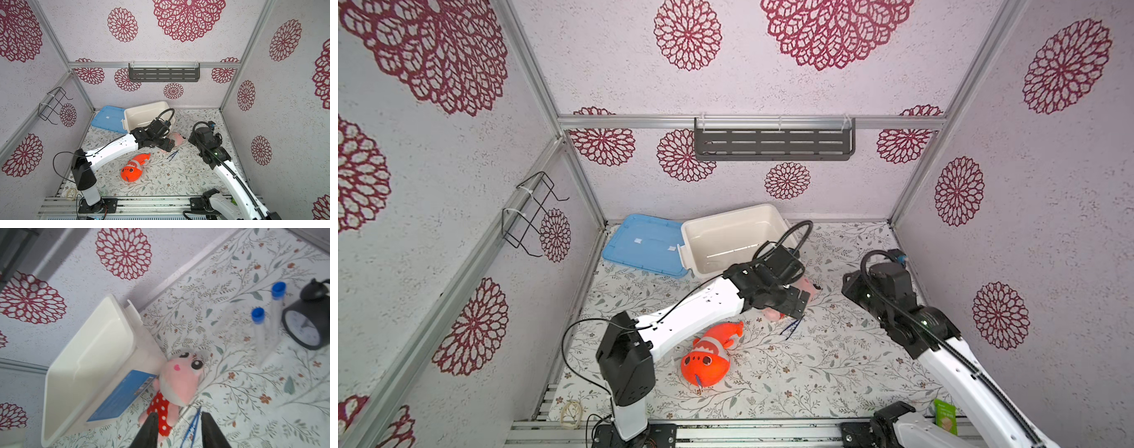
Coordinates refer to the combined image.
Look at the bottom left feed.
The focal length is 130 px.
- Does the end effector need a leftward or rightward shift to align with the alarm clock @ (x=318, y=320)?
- Right for the alarm clock @ (x=318, y=320).
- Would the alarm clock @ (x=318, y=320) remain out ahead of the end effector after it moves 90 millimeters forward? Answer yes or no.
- yes
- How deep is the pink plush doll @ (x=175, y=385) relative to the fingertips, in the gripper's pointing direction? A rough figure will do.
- That'd be 16 centimeters.
